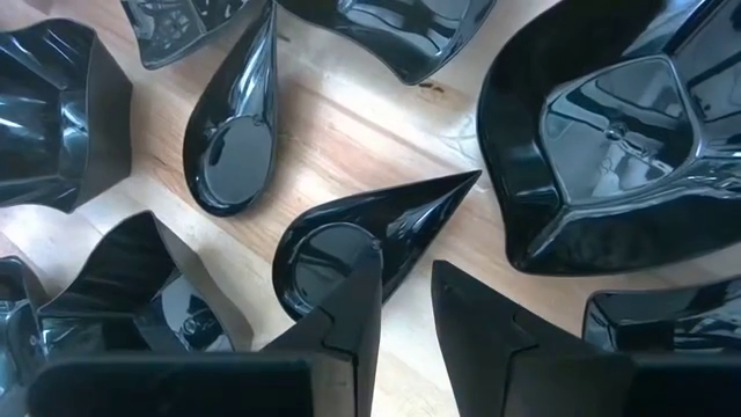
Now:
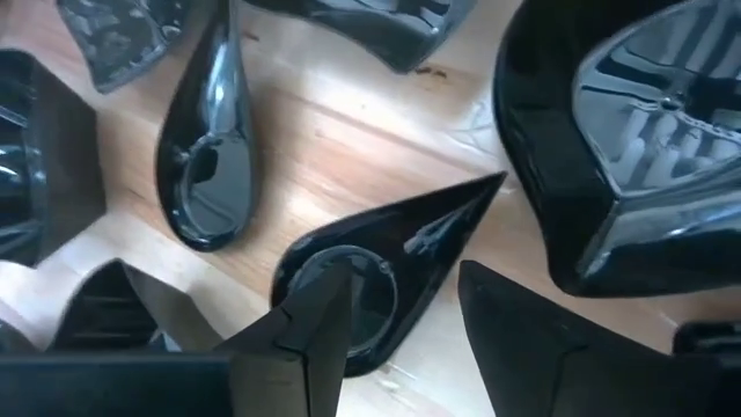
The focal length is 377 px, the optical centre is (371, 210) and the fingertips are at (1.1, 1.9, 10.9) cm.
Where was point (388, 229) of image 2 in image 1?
[380, 211]
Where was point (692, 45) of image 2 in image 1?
[643, 89]
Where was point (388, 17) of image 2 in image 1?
[401, 37]
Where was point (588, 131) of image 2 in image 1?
[550, 148]
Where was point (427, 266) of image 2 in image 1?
[409, 244]
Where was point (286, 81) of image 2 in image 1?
[308, 79]
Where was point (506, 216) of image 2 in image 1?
[477, 208]
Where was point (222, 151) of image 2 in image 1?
[246, 131]
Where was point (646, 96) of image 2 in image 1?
[598, 125]
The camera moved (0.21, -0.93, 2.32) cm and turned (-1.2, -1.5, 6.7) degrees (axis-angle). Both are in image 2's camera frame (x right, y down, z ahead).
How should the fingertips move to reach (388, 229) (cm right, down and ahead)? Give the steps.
In image 1: (380, 211)
Lens distortion: small
Without the rotation = (380, 211) rotated by (1.2, 1.5, -6.7) degrees = (389, 201)
Disparity in y = 201 − 229 = -28 px
Pixels from centre = 201 − 210 = -9 px
Depth = (focal length × move down − pixels from centre × move ahead) ÷ disparity = (377 × (-0.93) − (-9) × 2.32) ÷ (-28) = (-350.61 − (-20.88)) ÷ (-28) = -329.73 ÷ (-28) = 11.8 cm
Right of the camera = (x − centre x) × depth ÷ focal length = (388 − 371) × 11.8 ÷ 377 = 0.5 cm
Down from the camera = (y − centre y) × depth ÷ focal length = (229 − 210) × 11.8 ÷ 377 = 0.6 cm
From the fingertips = (right, down, depth) − fingertips = (0.5, 0.6, 11.8) − (1.1, 1.9, 10.9) = (-0.6, -1.3, 0.9) cm
Between the fingers? maybe
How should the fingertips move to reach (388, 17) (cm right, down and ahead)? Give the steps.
In image 1: (401, 37)
Lens distortion: small
Without the rotation = (401, 37) rotated by (1.2, 1.5, -6.7) degrees = (390, 24)
Disparity in y = 24 − 17 = 7 px, too small to triangulate
Depth ≈ 10.0 cm
Right of the camera = (x − centre x) × depth ÷ focal length = (388 − 371) × 10.0 ÷ 377 = 0.5 cm
Down from the camera = (y − centre y) × depth ÷ focal length = (17 − 210) × 10.0 ÷ 377 = -5.1 cm
From the fingertips = (right, down, depth) − fingertips = (0.5, -5.1, 10.0) − (1.1, 1.9, 10.9) = (-0.6, -7.0, -0.9) cm
Between the fingers? no
